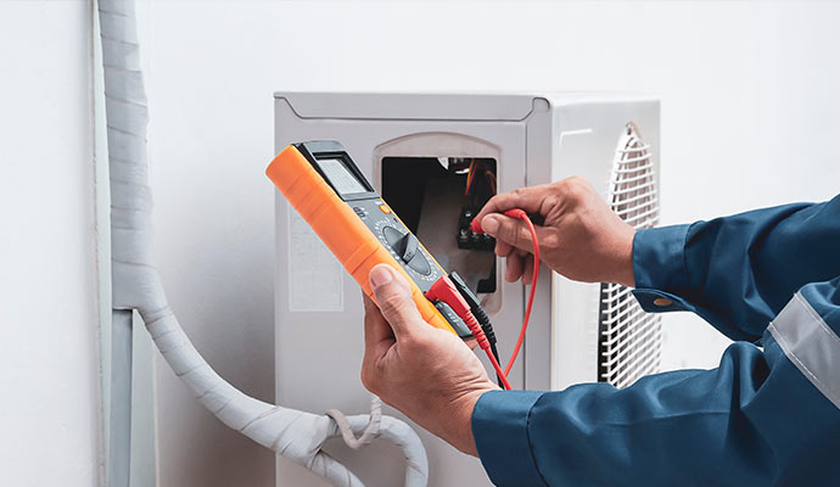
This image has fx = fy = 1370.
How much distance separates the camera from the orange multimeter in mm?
978 mm
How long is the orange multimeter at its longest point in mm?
189 mm
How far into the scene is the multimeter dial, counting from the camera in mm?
986 mm
